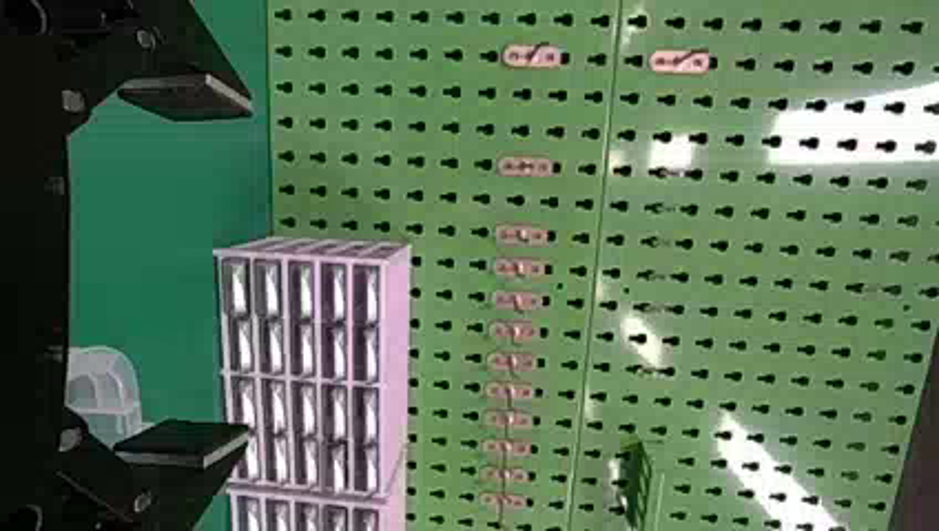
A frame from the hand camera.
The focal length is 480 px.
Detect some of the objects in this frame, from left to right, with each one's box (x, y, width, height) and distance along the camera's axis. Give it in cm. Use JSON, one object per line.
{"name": "green perforated pegboard", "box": [270, 0, 669, 531], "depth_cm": 69.9}
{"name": "pink pegboard hook", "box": [487, 352, 49, 22], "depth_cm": 75.3}
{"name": "pink pegboard hook", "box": [503, 42, 62, 27], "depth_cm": 65.9}
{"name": "pink pegboard hook", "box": [649, 49, 62, 26], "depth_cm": 64.1}

